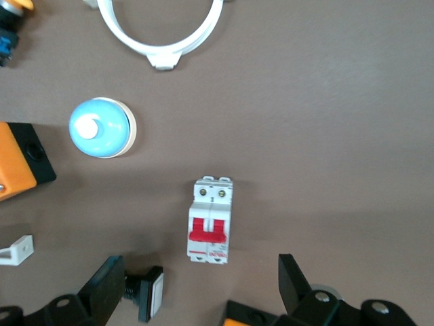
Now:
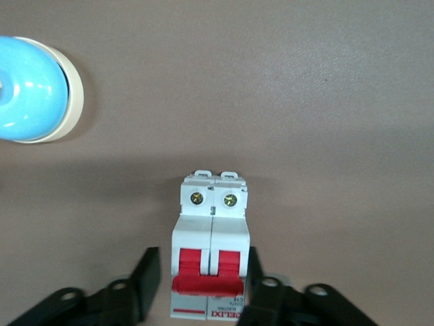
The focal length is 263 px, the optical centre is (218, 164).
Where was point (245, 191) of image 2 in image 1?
[230, 188]
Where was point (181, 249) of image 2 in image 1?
[193, 218]
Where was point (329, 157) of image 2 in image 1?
[288, 169]
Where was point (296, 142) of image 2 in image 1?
[266, 159]
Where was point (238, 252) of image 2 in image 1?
[224, 220]
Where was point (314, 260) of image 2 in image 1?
[280, 235]
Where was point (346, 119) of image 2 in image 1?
[298, 146]
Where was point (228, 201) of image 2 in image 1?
[221, 194]
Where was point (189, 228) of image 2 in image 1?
[198, 207]
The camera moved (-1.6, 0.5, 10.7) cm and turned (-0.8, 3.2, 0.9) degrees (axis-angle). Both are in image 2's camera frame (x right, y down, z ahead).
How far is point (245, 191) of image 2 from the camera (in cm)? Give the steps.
Match in image 1: (230, 188)
Lens distortion: small
With the camera's turn undone = (230, 188) rotated by (0.8, -3.2, -0.9) degrees = (216, 184)
Shift in x = 216 - 245 = -29 px
Pixels from centre = 216 - 218 = -2 px
Depth = (focal length * move right - pixels from centre * move ahead) / shift = (263 * (-1.6) - (-2) * 10.7) / (-29) = (-420.8 - (-21.4)) / (-29) = -399.4 / (-29) = 13.8 cm
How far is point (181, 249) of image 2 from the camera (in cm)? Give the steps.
Match in image 1: (193, 218)
Lens distortion: small
With the camera's turn undone = (193, 218) rotated by (0.8, -3.2, -0.9) degrees = (179, 215)
Shift in y = 215 - 249 = -34 px
Pixels from centre = 215 - 164 = 51 px
Depth = (focal length * move down - pixels from centre * move ahead) / shift = (263 * 0.5 - 51 * 10.7) / (-34) = (131.5 - 545.7) / (-34) = -414.2 / (-34) = 12.2 cm
